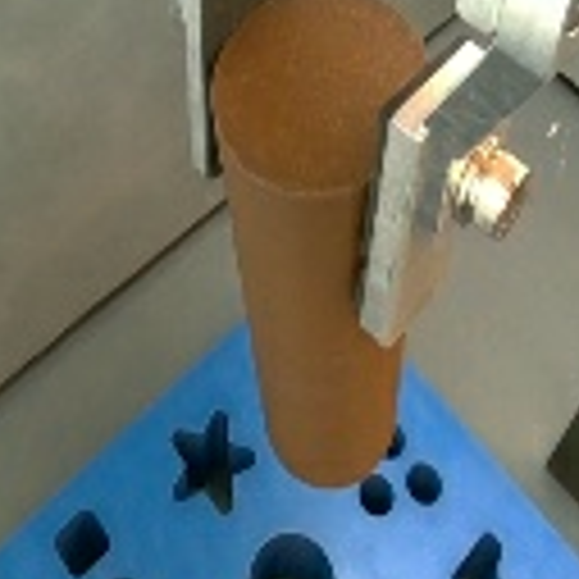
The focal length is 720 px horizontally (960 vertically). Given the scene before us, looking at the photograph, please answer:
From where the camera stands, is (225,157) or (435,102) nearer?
(435,102)

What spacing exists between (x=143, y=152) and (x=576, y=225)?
0.318 m

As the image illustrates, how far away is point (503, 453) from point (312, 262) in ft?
1.123

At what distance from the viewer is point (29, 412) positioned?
435mm

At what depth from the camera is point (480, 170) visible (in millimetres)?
117

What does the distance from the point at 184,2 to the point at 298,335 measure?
5.6 centimetres

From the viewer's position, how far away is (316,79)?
13.8cm

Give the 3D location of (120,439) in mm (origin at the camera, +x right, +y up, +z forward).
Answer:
(-90, -60, 375)

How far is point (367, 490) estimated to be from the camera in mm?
394

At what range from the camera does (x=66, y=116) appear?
1.477ft

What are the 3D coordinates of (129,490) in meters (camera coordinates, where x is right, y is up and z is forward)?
(-0.083, -0.078, 0.363)

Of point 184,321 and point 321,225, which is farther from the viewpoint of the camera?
point 184,321

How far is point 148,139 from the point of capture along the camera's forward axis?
482mm

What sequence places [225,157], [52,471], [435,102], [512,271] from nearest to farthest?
[435,102]
[225,157]
[52,471]
[512,271]

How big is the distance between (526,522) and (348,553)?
95 millimetres

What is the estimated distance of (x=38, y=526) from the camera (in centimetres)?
35.0

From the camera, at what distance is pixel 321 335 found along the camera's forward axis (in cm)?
15.4

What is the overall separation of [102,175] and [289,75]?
1.144 ft

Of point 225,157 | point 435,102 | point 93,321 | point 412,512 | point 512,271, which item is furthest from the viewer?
point 512,271

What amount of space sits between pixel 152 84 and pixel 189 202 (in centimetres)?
6.5

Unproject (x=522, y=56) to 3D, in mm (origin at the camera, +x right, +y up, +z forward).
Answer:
(32, 24, 101)

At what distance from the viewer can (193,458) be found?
39.6 centimetres

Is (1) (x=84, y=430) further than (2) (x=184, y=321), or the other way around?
(2) (x=184, y=321)
